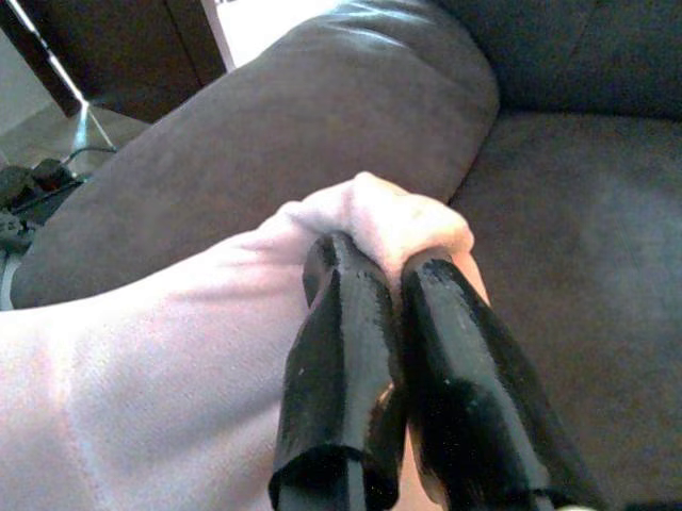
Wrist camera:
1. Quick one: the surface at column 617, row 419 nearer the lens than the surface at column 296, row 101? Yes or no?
yes
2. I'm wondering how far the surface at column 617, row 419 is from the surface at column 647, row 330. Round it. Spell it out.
seven centimetres
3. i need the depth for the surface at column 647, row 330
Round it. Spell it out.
thirty-one centimetres
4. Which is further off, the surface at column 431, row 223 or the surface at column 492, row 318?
the surface at column 431, row 223
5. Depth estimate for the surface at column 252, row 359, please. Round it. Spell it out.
ten centimetres
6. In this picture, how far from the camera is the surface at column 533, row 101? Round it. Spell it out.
fifty-four centimetres
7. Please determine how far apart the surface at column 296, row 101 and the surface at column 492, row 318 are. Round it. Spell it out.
thirty-five centimetres
